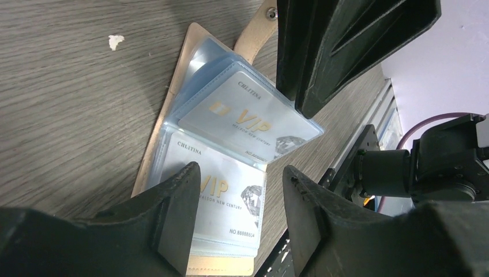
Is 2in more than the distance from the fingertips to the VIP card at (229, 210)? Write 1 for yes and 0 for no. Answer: 1
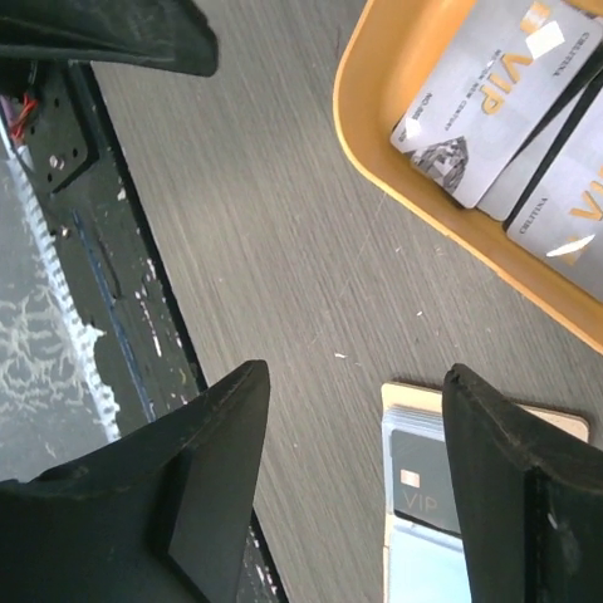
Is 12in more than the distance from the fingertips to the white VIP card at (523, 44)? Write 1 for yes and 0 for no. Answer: 1
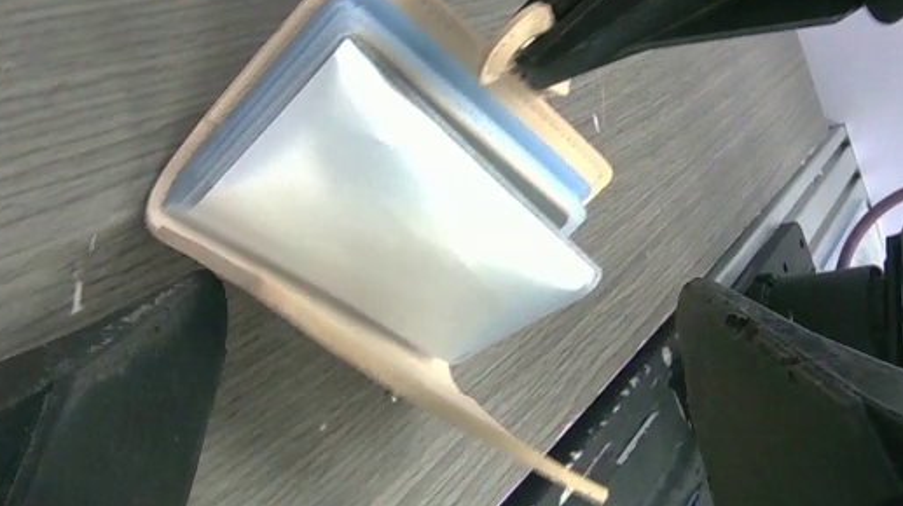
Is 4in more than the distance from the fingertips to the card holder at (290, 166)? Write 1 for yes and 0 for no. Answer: 1
